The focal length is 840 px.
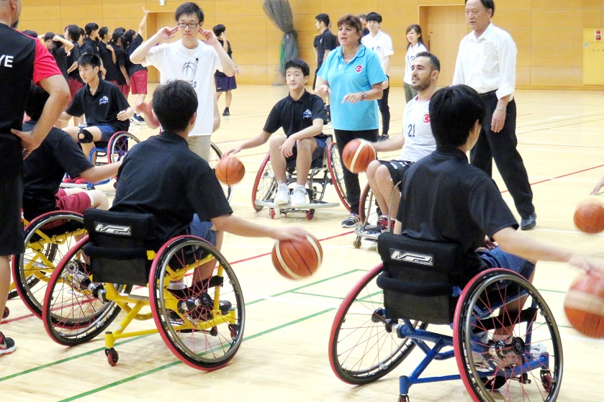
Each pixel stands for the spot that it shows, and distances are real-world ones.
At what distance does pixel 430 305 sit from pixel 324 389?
59cm

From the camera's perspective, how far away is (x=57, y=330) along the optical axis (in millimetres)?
3646

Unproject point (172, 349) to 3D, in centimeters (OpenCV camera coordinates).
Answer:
(-47, 54, 308)

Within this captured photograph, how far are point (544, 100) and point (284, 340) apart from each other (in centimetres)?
1337

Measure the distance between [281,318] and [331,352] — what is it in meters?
1.00

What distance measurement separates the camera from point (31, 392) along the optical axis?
3.00 meters

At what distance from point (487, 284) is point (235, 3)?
19.4 meters

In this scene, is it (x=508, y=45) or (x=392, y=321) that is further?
(x=508, y=45)

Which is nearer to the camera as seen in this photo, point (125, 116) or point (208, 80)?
point (208, 80)

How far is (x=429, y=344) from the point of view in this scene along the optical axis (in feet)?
12.0

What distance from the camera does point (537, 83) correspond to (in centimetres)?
1845

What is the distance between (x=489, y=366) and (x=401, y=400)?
303mm

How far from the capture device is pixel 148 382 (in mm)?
3085

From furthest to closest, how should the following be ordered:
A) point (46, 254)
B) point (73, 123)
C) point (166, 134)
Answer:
point (73, 123)
point (46, 254)
point (166, 134)

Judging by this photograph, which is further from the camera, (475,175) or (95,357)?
(95,357)

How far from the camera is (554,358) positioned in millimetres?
2773

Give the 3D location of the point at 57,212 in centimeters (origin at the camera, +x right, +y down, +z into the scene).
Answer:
(-109, 5, 375)

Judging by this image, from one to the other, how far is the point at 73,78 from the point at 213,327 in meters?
9.03

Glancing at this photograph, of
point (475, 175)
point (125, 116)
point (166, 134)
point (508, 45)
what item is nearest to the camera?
point (475, 175)

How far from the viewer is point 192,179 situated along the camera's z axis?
3.20m

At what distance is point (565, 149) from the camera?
9550 mm

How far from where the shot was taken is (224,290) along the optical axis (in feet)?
14.1

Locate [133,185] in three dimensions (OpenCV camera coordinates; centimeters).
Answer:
(-65, -6, 326)
